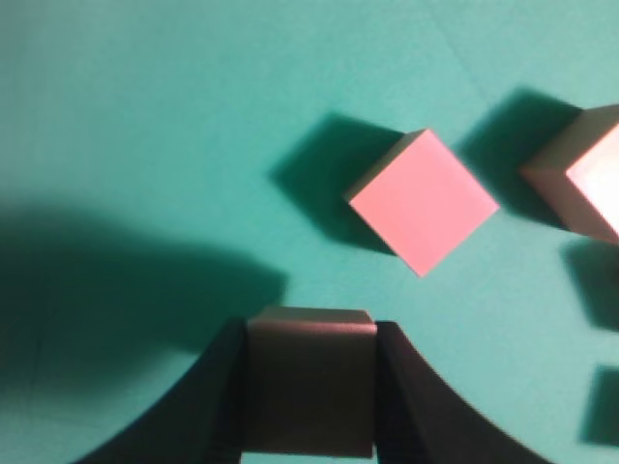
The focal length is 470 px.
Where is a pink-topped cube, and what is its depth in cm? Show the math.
Location: (423, 202)
Endpoints: (381, 237), (460, 163)
Apparent size = √((460 − 381)² + (237 − 163)²) = 108 px
Physical size ≈ 3.0 cm
Distance from the camera = focal length × physical size ÷ apparent size = 470 × 3.0 ÷ 108 = 13.1 cm
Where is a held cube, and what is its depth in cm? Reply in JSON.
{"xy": [309, 378], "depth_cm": 10.9}
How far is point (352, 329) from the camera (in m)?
0.108
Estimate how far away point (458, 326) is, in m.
0.169
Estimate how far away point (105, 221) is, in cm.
16.3
